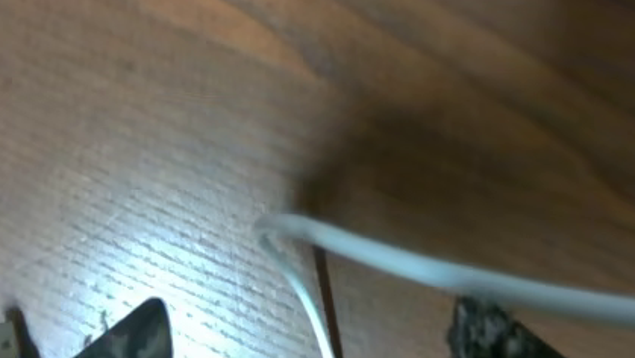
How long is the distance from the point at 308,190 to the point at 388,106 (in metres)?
0.033

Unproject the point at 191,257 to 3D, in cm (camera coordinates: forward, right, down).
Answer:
(14.5, -3.7, 2.3)

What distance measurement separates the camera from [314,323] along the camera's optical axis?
145mm

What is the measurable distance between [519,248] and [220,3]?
11.0 centimetres

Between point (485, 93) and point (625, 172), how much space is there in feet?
0.144

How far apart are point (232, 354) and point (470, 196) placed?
8.3 centimetres

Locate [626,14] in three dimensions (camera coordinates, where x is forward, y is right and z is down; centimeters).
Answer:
(13.5, 8.4, -4.5)

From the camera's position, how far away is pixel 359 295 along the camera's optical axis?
0.144 m

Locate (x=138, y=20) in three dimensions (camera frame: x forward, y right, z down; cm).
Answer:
(14.1, -5.3, -4.7)

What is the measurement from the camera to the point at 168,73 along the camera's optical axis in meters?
0.142

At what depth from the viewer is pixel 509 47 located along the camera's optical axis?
0.450ft

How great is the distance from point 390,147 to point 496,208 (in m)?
0.034

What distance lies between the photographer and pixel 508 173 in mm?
139

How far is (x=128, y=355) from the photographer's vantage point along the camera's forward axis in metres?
0.082

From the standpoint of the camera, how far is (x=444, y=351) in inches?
5.64

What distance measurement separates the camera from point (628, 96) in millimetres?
137

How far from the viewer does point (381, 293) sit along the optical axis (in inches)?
5.64

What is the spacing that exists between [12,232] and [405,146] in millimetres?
121
